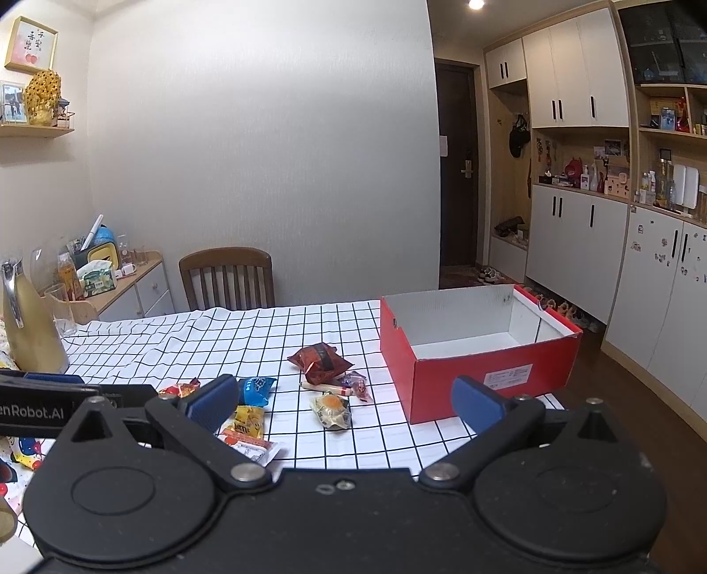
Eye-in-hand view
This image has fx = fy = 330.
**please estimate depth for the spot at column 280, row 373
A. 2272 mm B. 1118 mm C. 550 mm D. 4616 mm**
C

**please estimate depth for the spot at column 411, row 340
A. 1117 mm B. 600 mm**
B

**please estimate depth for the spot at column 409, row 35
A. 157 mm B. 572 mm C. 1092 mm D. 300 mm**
C

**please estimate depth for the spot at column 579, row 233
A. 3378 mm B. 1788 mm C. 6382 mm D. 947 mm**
B

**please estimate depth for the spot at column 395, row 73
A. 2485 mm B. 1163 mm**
B

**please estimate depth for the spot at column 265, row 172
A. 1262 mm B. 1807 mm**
A

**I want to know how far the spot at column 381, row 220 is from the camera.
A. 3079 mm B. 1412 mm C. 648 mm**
B

